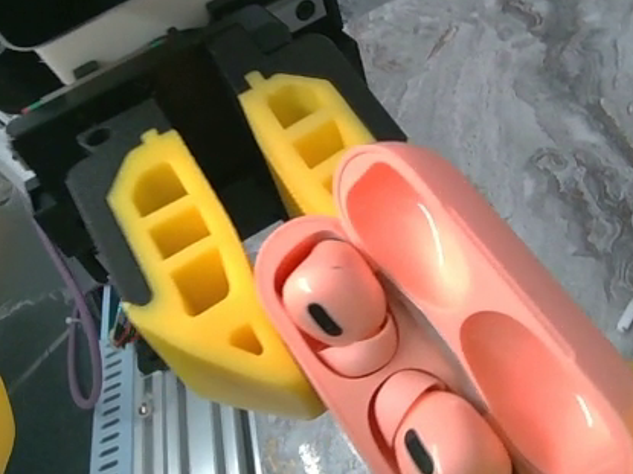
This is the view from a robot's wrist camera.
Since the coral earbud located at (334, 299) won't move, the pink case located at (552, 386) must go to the left in the image to meet it.
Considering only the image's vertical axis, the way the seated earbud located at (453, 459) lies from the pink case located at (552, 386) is down.
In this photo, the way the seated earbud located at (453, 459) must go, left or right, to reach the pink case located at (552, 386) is right.
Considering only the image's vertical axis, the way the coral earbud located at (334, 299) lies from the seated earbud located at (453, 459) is up.
